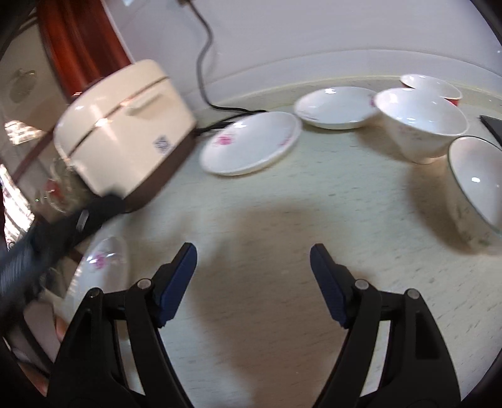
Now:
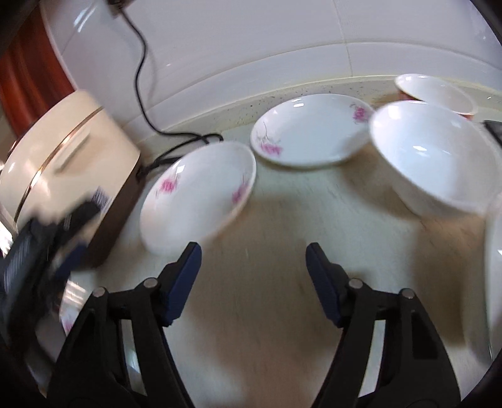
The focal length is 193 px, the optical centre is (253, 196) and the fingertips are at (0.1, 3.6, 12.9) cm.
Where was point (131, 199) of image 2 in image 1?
[185, 153]
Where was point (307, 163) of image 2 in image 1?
[335, 125]
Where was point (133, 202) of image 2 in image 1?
[185, 157]
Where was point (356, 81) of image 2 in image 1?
[374, 79]
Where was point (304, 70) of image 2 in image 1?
[335, 67]
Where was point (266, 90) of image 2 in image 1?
[305, 80]
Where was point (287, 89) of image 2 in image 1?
[321, 81]
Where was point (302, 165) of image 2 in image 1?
[332, 126]
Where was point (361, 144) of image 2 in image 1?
[374, 114]
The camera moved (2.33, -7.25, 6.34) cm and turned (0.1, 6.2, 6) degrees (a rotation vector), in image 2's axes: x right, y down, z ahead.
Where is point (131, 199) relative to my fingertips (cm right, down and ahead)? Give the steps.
In image 1: (185, 153)
Lens distortion: too large to triangulate
Depth by eye ≈ 26.4 cm
Right of the camera ≈ -19.4 cm
Down from the camera ≈ 0.5 cm
Offset = (right, down, depth) - fingertips = (-19.4, 0.5, 26.4) - (0.1, 3.6, 12.9) = (-19.5, -3.1, 13.5) cm
Between the fingers? no
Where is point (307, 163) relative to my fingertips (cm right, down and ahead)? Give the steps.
In image 1: (335, 125)
Lens distortion: too large to triangulate
Depth by eye ≈ 17.6 cm
Right of the camera ≈ 5.1 cm
Down from the camera ≈ -3.1 cm
Offset = (right, down, depth) - fingertips = (5.1, -3.1, 17.6) - (0.1, 3.6, 12.9) = (5.0, -6.7, 4.7) cm
Between the fingers? no
